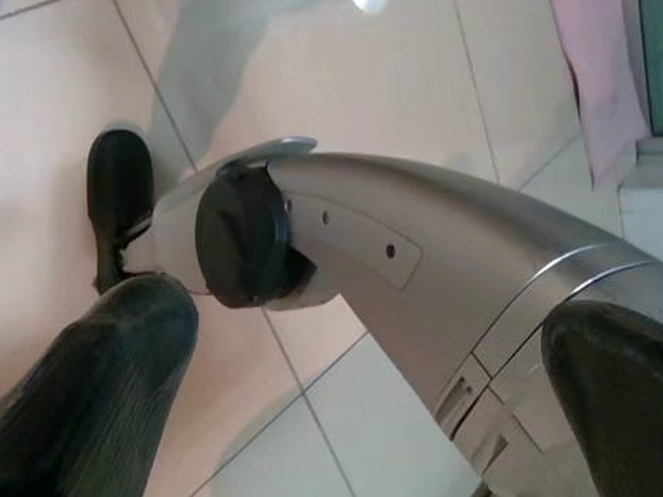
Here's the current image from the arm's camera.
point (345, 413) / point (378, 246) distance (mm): 655
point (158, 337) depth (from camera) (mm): 87
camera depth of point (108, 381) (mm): 69
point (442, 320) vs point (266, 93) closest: point (442, 320)
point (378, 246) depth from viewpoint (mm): 232
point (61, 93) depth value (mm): 560
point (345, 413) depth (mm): 840
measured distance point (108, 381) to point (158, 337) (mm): 19
